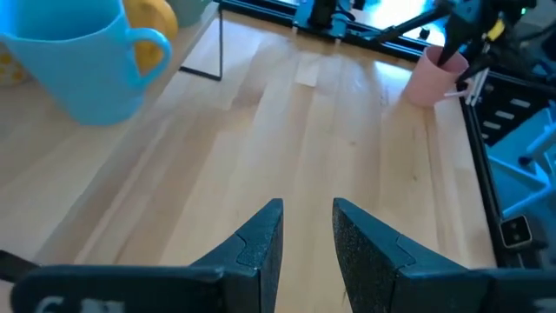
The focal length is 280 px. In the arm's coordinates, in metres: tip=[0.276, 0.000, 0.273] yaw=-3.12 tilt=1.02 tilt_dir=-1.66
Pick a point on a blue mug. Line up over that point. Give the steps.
Blue mug: pixel (91, 83)
Where the gripper would land: below the picture
Offset right in the picture ≈ -0.153 m
Offset up in the picture ≈ 0.136 m
Picture right, in the arm's axes = (cos(yaw), sin(yaw)) = (cos(-3.12), sin(-3.12)) = (-1.000, -0.022)
Picture up, in the arm's axes = (-sin(yaw), cos(yaw)) = (0.022, -1.000)
Move = offset right × picture right + offset up × picture up = -0.153 × (-1.000, -0.022) + 0.136 × (0.022, -1.000) = (0.156, -0.133) m
New position = tip + move = (0.276, 0.000) + (0.156, -0.133) = (0.432, -0.133) m
Distance to move = √(0.156² + (-0.133)²) = 0.205 m
Lined up to begin with (within 0.02 m)? 0.205 ≥ 0.02, so no
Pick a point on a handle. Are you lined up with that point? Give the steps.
Handle: pixel (137, 34)
Where the gripper would land: below the picture
Offset right in the picture ≈ -0.121 m
Offset up in the picture ≈ 0.171 m
Picture right, in the arm's axes = (cos(yaw), sin(yaw)) = (cos(-3.12), sin(-3.12)) = (-1.000, -0.022)
Picture up, in the arm's axes = (-sin(yaw), cos(yaw)) = (0.022, -1.000)
Move = offset right × picture right + offset up × picture up = -0.121 × (-1.000, -0.022) + 0.171 × (0.022, -1.000) = (0.125, -0.168) m
New position = tip + move = (0.276, 0.000) + (0.125, -0.168) = (0.401, -0.168) m
Distance to move = √(0.125² + (-0.168)²) = 0.209 m
Lined up (within 0.02 m)? 0.209 ≥ 0.02, so no
